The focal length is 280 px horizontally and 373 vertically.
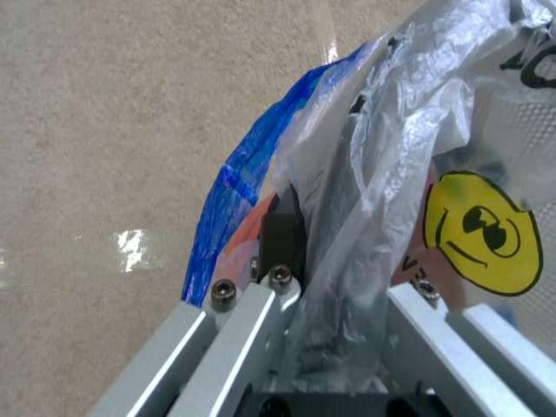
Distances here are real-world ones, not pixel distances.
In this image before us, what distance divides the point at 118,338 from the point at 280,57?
417 mm

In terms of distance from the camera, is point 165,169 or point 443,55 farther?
point 165,169

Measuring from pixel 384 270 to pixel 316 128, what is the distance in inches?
2.34

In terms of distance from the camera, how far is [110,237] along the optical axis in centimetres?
37.4

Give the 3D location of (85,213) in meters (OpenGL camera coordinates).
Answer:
(-0.255, -0.007, -0.373)

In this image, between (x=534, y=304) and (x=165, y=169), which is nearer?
(x=534, y=304)

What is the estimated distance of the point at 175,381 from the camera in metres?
0.072

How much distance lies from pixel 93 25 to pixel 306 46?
0.351 metres

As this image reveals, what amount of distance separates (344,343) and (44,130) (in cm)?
45.8

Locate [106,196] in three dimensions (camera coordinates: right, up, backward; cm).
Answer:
(-23.4, 1.0, -38.4)

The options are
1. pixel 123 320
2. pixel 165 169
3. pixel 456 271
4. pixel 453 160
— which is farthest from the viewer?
pixel 165 169

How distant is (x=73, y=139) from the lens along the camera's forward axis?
1.273ft

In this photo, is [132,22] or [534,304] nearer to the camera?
[534,304]

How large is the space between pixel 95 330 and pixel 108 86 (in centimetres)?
25.9

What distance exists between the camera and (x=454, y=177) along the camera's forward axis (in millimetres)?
165

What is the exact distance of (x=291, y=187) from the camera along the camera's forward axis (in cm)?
13.3

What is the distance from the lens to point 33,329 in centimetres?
33.3

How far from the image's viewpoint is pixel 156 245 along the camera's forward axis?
1.269 ft

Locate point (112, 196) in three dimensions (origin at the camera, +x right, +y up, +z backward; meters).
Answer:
(-0.226, 0.010, -0.386)

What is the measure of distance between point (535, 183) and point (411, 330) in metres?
0.121

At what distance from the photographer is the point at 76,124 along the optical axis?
39.4cm

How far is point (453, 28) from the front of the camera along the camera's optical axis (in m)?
0.108

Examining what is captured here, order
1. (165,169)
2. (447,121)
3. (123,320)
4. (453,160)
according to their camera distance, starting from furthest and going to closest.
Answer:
(165,169), (123,320), (453,160), (447,121)
